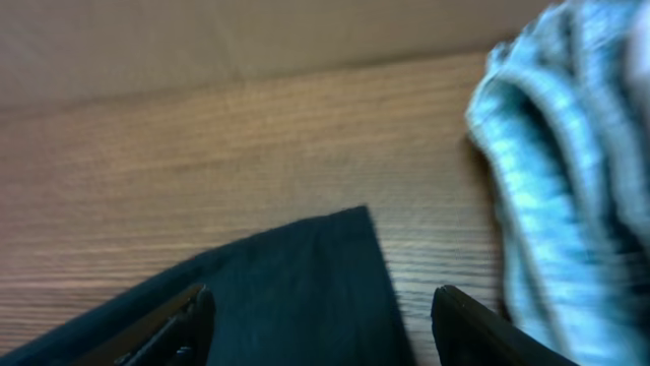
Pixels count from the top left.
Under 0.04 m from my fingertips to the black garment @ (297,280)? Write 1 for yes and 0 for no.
0
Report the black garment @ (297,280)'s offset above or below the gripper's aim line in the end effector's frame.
0.052 m down
